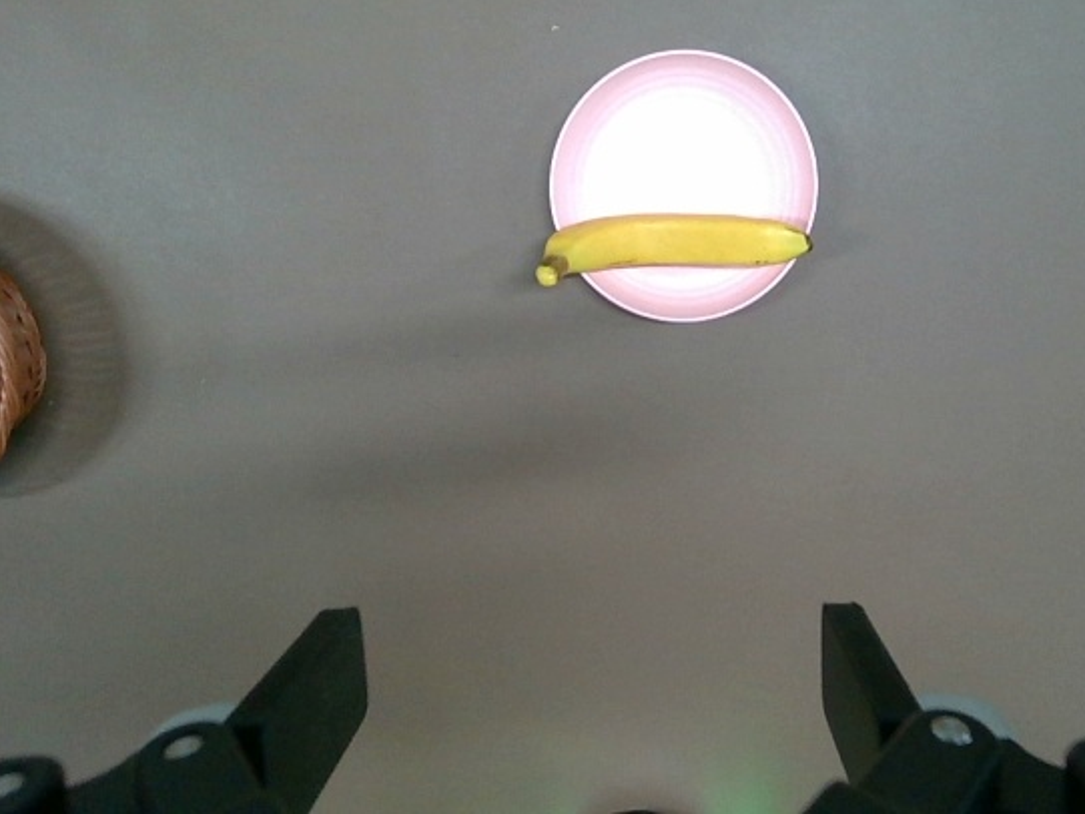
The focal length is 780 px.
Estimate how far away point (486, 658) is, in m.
0.665
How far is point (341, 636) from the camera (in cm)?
13.9
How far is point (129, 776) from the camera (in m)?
0.099
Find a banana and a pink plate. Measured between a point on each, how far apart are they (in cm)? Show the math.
Banana: pixel (650, 237), depth: about 56.4 cm
Pink plate: pixel (682, 131), depth: about 57.4 cm
Offset in the image plane: about 8.4 cm
Depth offset = 57.4 - 56.4 = 1.0 cm
Total distance = sqrt(offset in the image plane^2 + depth offset^2) = sqrt(8.4^2 + 1.0^2) = 8.5 cm
